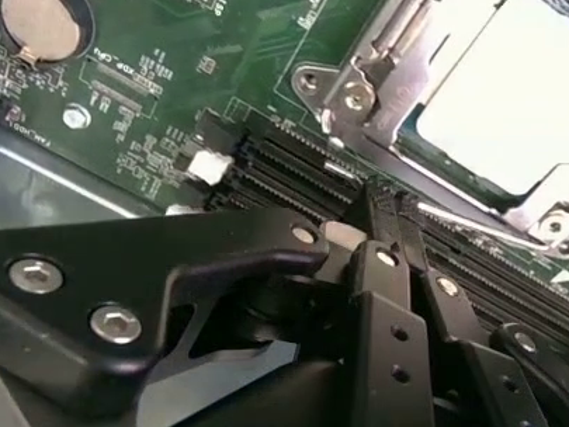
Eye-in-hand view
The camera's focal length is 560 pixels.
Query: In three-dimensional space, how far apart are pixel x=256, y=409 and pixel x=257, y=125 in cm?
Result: 9.8
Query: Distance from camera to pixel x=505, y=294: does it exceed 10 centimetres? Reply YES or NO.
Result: YES
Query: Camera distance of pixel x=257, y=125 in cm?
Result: 15.7
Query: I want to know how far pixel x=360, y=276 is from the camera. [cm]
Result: 10.8
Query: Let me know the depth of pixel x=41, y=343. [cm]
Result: 6.7
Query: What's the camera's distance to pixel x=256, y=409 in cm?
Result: 7.3
